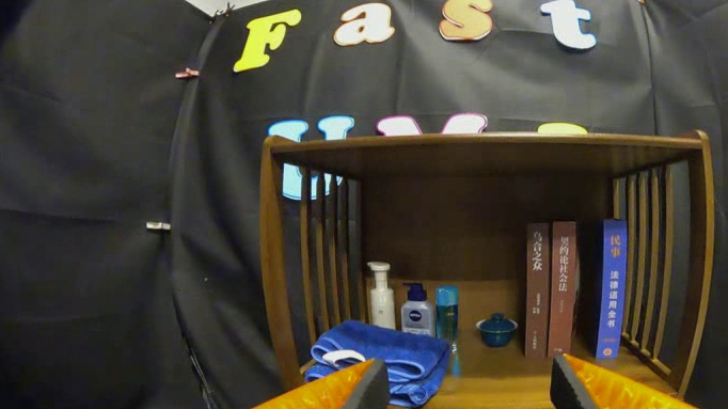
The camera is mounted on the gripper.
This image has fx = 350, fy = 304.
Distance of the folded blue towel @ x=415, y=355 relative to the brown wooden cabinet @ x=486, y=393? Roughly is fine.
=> approx 118mm
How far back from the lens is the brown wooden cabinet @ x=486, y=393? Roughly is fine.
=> That's 395mm.
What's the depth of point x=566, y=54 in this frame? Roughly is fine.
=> Point x=566, y=54 sits about 982mm away.
